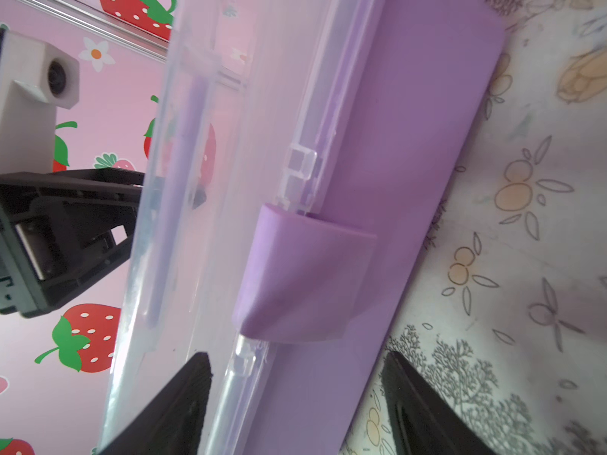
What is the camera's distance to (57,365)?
23.25 inches

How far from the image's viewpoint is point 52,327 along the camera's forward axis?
576 mm

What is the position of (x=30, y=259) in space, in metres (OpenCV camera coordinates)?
(-0.132, 0.015, 0.120)

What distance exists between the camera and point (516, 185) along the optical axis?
10.4cm

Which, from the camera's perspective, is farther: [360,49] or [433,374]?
[433,374]

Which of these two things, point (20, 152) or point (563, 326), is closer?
point (563, 326)

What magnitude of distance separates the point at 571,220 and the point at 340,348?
0.103 m

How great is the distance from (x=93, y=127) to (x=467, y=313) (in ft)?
2.426

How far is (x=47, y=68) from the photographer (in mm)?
143

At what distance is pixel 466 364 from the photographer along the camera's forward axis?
10.9 cm

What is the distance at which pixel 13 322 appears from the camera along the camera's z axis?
0.546 meters

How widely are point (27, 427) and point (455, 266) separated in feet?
3.118

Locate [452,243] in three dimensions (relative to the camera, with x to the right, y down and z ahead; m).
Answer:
(0.071, 0.007, 0.124)

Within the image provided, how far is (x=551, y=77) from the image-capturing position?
10.0cm

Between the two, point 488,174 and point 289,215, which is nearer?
point 289,215

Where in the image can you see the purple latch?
(303, 276)

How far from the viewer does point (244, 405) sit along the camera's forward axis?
112 millimetres

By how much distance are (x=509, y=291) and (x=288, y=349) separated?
9.1cm
